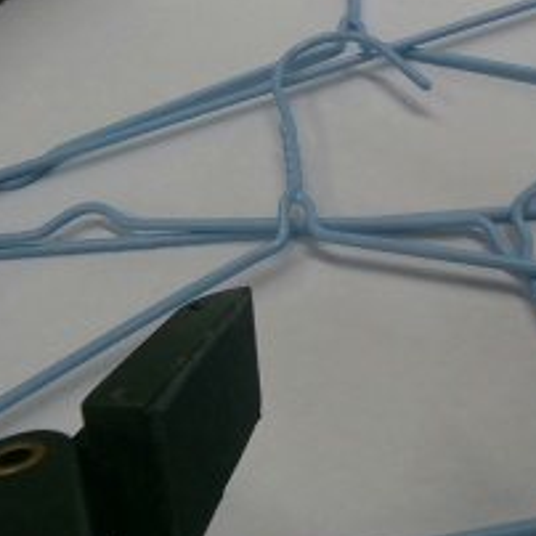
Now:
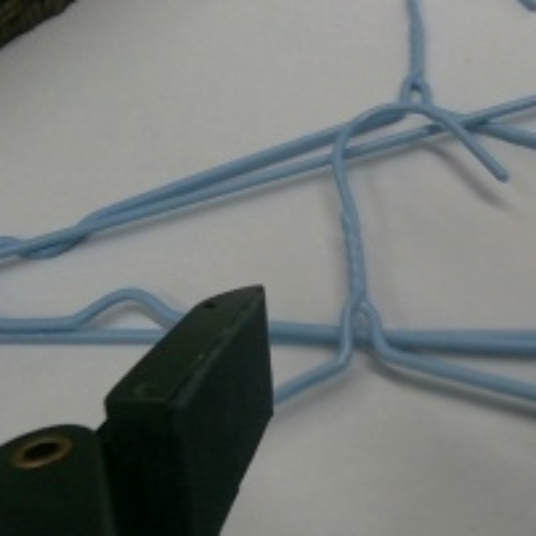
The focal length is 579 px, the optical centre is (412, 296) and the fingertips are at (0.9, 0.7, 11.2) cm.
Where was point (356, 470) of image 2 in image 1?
[293, 333]
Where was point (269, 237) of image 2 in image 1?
[218, 155]
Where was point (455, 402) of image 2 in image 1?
[382, 271]
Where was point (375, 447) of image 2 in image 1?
[310, 312]
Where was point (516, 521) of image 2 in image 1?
[438, 365]
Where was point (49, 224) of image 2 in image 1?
[15, 159]
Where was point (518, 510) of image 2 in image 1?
[440, 356]
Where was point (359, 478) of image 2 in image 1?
[296, 339]
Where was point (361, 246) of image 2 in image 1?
[298, 152]
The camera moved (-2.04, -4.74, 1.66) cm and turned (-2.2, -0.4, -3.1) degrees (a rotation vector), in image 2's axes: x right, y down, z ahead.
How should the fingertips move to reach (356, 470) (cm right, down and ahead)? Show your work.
Match in image 1: (293, 333)
Lens distortion: small
With the camera's turn undone = (293, 333) rotated by (2.2, 0.4, 3.1) degrees = (296, 304)
Disparity in y = 304 - 470 = -166 px
Pixels from centre = 304 - 296 = 8 px
Depth = (focal length * move down - pixels from centre * move ahead) / disparity = (579 * (-4.74) - 8 * 1.66) / (-166) = (-2744.46 - 13.28) / (-166) = -2757.74 / (-166) = 16.6 cm
Right of the camera = (x - centre x) * depth / focal length = (356 - 412) * 16.6 / 579 = -1.6 cm
Down from the camera = (y - centre y) * depth / focal length = (470 - 296) * 16.6 / 579 = 5.0 cm
From the fingertips = (right, down, depth) - fingertips = (-1.6, 5.0, 16.6) - (0.9, 0.7, 11.2) = (-2.5, 4.3, 5.4) cm
Between the fingers? no
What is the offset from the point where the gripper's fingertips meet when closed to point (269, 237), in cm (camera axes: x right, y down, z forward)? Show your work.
Match in image 1: (218, 155)
Lens distortion: small
With the camera's turn undone = (218, 155) rotated by (2.2, 0.4, 3.1) degrees = (229, 121)
Disparity in y = 121 - 237 = -116 px
Pixels from centre = 121 - 296 = -175 px
Depth = (focal length * move down - pixels from centre * move ahead) / disparity = (579 * (-4.74) - (-175) * 1.66) / (-116) = (-2744.46 - (-290.5)) / (-116) = -2453.96 / (-116) = 21.2 cm
Right of the camera = (x - centre x) * depth / focal length = (269 - 412) * 21.2 / 579 = -5.2 cm
Down from the camera = (y - centre y) * depth / focal length = (237 - 296) * 21.2 / 579 = -2.2 cm
From the fingertips = (right, down, depth) - fingertips = (-5.2, -2.2, 21.2) - (0.9, 0.7, 11.2) = (-6.1, -2.9, 10.0) cm
Between the fingers? no
